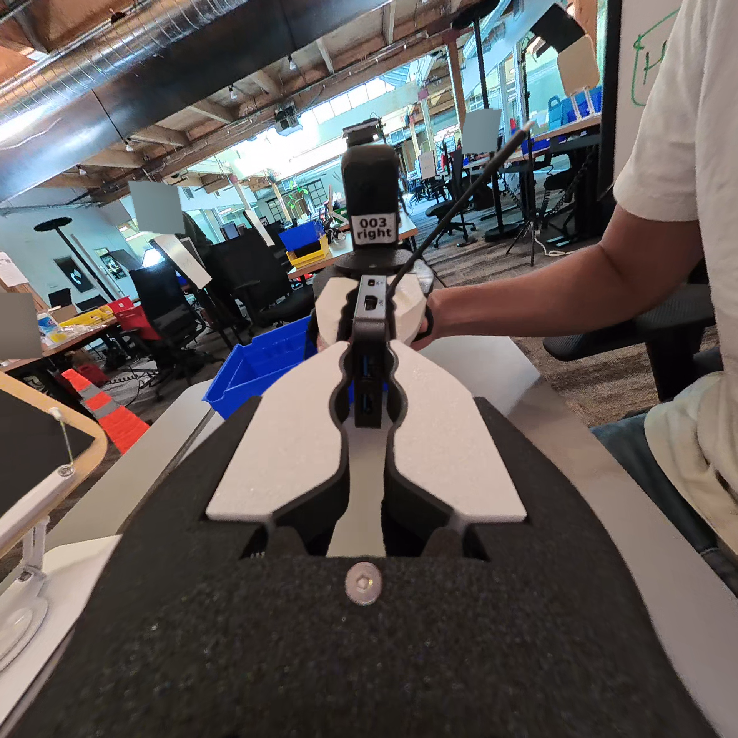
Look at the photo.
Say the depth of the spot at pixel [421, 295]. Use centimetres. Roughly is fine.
22

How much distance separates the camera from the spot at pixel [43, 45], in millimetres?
3004

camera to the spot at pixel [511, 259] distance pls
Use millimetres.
2815

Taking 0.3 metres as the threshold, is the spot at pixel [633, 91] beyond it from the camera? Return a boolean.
true

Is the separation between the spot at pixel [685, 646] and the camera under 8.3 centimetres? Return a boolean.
false

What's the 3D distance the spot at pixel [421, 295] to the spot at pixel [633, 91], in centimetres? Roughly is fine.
54

